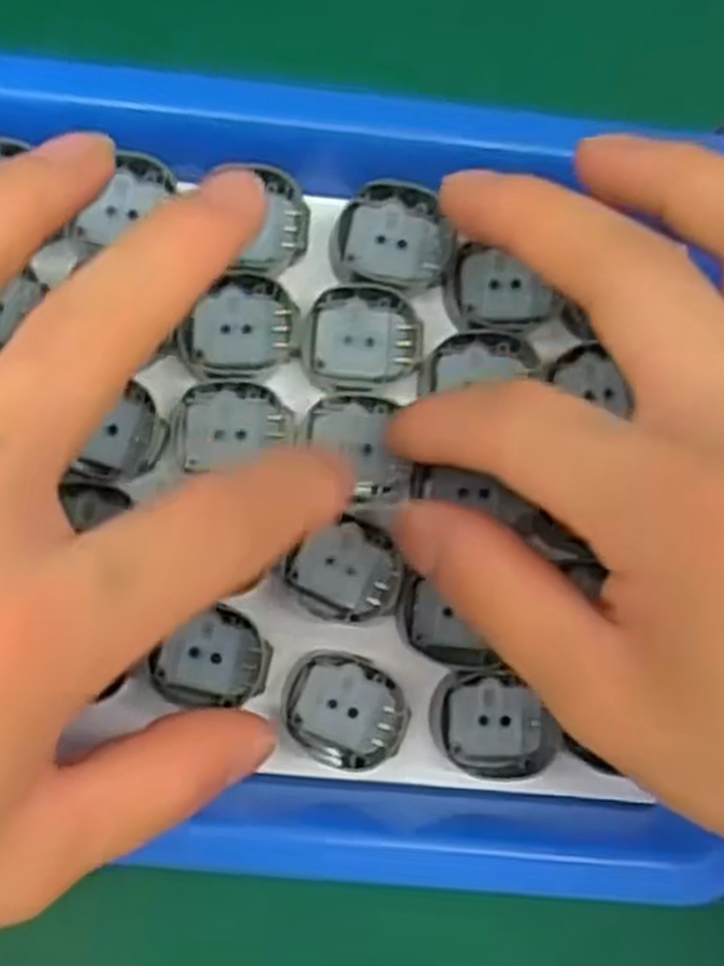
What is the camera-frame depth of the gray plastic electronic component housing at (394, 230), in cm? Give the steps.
Opposite edges: (334, 238), (454, 238)
Physical size across the line of sight ≈ 2.9 cm
Size in the image = 454 - 334 = 120 px
Focal length ≈ 1000 px
Depth = focal length * physical size / size in the image = 1000 * 2.9 / 120 = 24.2 cm
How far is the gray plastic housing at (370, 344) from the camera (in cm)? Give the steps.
Opposite edges: (307, 338), (422, 337)
Physical size across the line of sight ≈ 2.8 cm
Size in the image = sqrt((422 - 307)^2 + (338 - 337)^2) = 115 px
Depth = focal length * physical size / size in the image = 1000 * 2.8 / 115 = 24.3 cm
